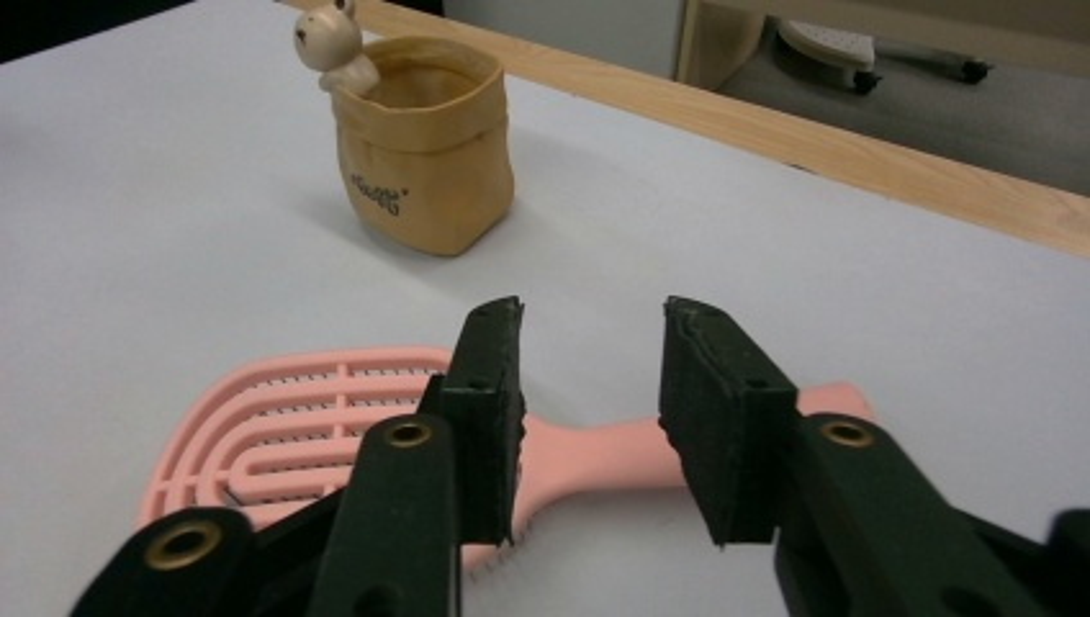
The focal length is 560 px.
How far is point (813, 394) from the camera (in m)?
0.176
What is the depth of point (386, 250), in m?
0.274
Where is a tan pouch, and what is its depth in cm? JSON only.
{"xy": [422, 134], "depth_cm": 22.0}
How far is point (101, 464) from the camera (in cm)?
19.8
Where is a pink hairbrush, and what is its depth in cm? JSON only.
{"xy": [258, 456], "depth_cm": 16.3}
